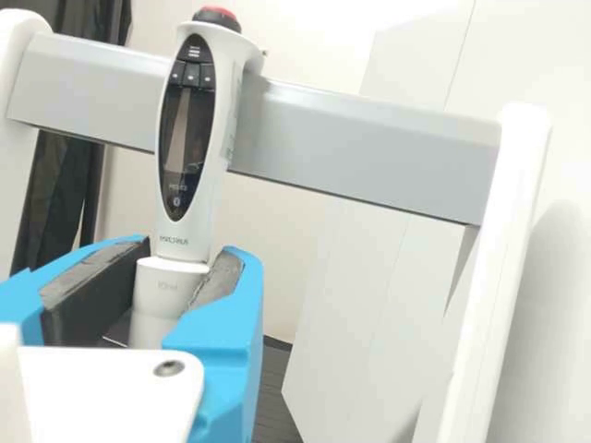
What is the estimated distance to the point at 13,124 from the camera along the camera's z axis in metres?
0.221

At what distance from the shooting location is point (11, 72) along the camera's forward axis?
215mm

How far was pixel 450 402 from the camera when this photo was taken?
18.1 cm

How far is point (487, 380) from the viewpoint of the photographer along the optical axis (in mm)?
179

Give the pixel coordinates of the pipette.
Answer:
(186, 138)

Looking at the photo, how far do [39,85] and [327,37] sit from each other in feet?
2.809

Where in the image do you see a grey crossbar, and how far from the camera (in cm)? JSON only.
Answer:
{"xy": [359, 147], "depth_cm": 19.5}

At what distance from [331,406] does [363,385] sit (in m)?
0.063

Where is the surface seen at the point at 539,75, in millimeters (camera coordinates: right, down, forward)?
(140, -86, 238)

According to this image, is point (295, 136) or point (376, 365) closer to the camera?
point (295, 136)

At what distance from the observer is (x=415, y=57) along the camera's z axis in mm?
352

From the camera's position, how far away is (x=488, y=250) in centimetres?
18.5

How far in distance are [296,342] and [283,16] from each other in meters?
0.804

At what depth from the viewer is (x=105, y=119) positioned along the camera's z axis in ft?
0.690

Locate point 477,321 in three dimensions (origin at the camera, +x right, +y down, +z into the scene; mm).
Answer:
(80, 45, 182)

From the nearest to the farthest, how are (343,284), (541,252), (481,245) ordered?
(481,245) < (541,252) < (343,284)

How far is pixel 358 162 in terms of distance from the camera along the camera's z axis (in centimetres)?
19.5

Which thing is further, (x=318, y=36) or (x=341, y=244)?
(x=318, y=36)

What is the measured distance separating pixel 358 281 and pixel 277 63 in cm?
75.8
